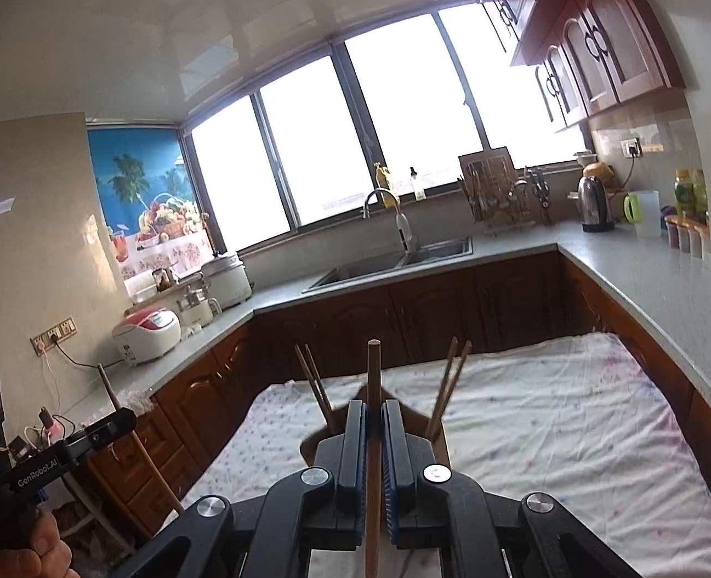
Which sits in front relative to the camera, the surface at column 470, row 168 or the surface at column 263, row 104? the surface at column 470, row 168
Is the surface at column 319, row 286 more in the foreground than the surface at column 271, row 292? yes
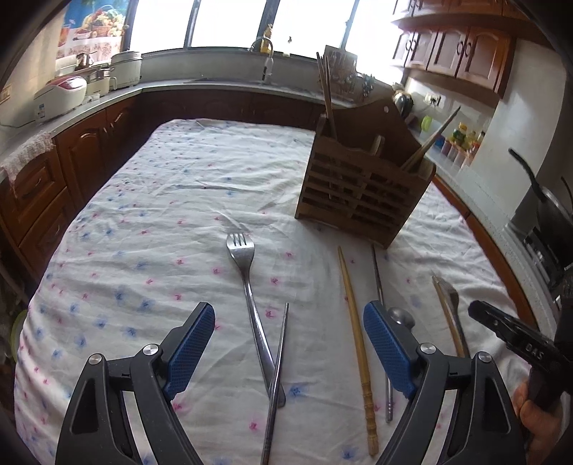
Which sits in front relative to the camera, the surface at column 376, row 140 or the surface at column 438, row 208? the surface at column 376, row 140
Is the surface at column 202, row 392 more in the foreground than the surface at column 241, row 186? yes
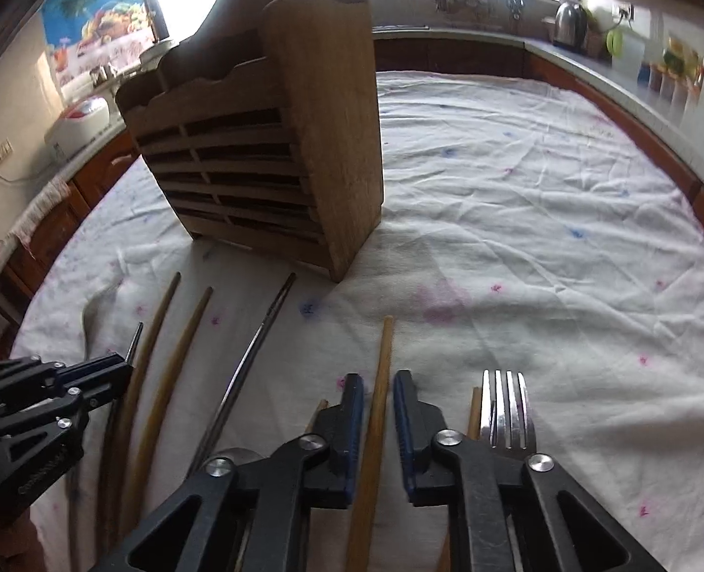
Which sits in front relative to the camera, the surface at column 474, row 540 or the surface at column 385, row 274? the surface at column 474, row 540
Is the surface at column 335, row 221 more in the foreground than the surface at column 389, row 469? no
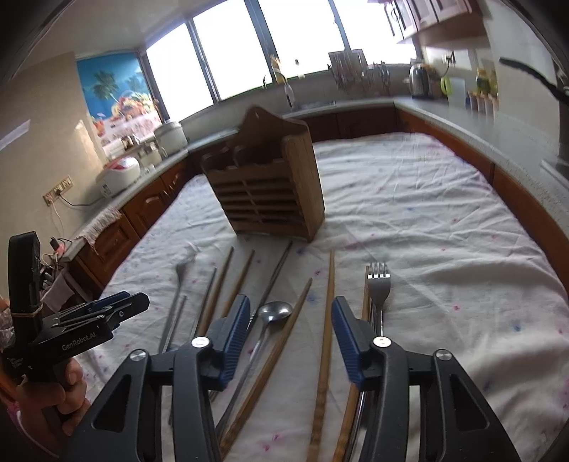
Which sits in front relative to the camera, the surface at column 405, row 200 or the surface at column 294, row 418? the surface at column 294, row 418
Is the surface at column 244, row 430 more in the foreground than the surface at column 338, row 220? yes
